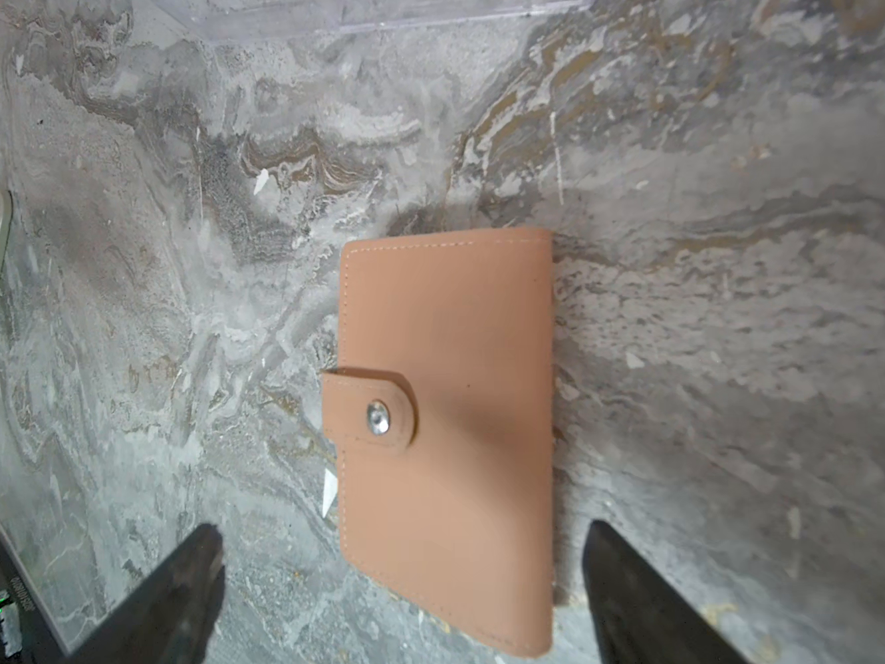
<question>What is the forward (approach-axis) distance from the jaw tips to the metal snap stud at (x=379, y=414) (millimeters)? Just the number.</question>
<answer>46</answer>
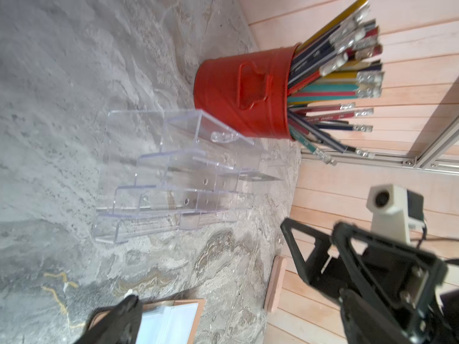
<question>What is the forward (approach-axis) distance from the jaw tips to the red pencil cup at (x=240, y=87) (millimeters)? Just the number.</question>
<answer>170</answer>
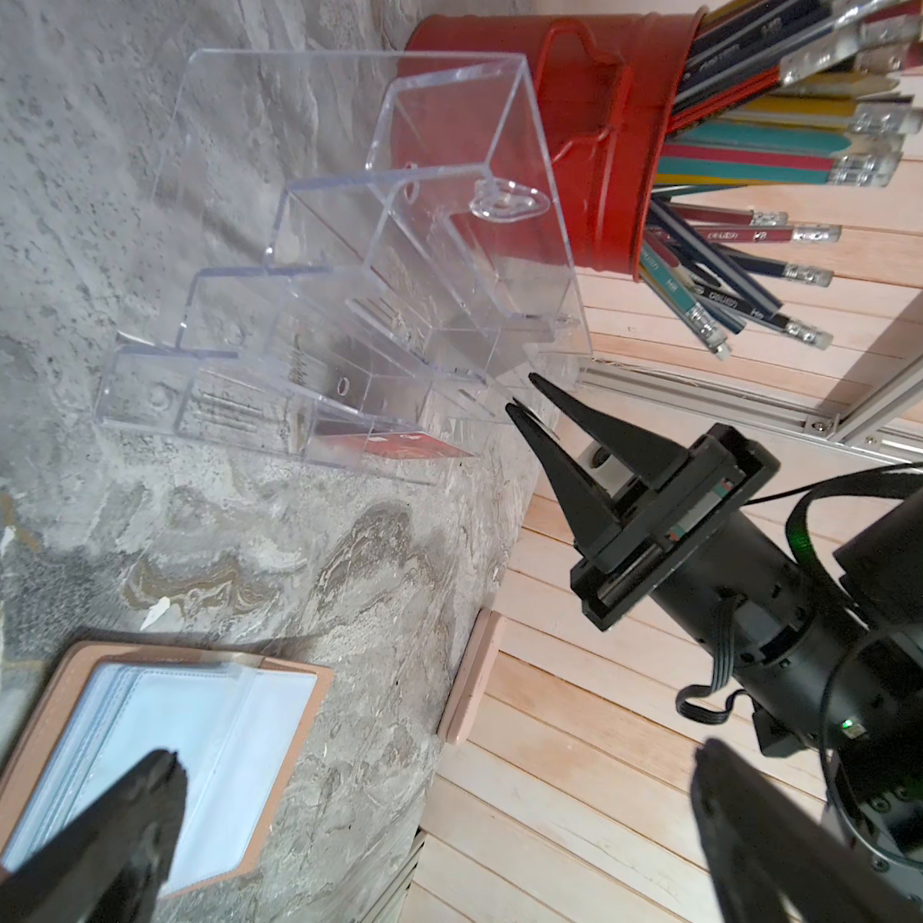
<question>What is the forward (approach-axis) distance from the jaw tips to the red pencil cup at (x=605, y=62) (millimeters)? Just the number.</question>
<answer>168</answer>
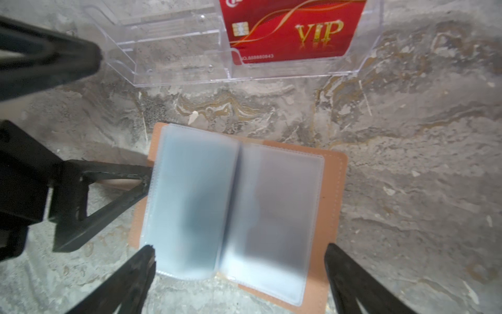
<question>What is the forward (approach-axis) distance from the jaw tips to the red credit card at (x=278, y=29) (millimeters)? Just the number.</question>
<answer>82</answer>
